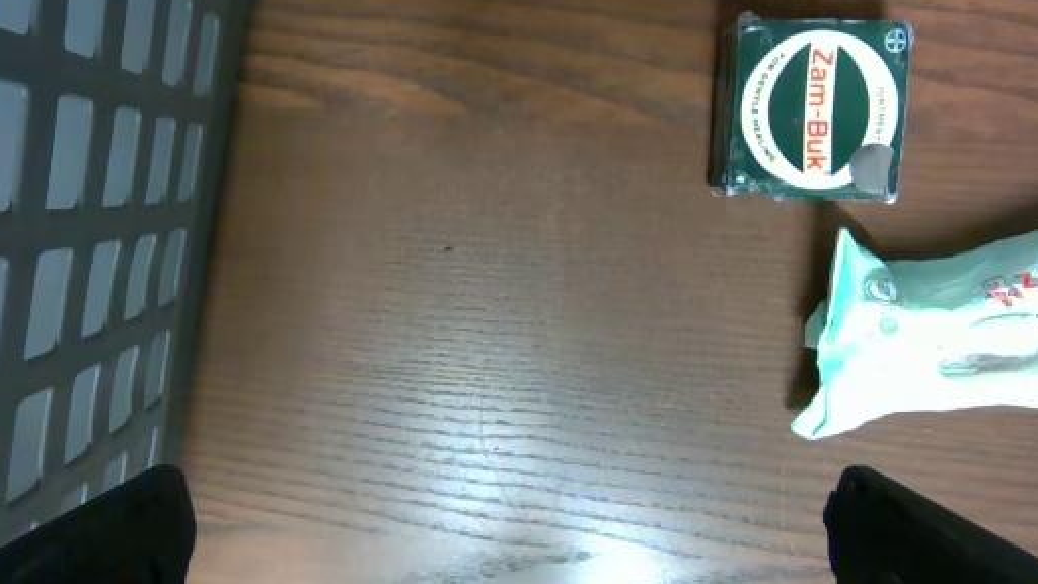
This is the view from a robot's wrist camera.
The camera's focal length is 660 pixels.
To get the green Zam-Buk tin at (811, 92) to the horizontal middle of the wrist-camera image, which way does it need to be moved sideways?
left
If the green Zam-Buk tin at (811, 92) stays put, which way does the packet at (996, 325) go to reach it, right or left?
left
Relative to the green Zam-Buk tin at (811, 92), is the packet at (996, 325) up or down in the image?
down
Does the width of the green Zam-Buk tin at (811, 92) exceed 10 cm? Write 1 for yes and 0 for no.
0
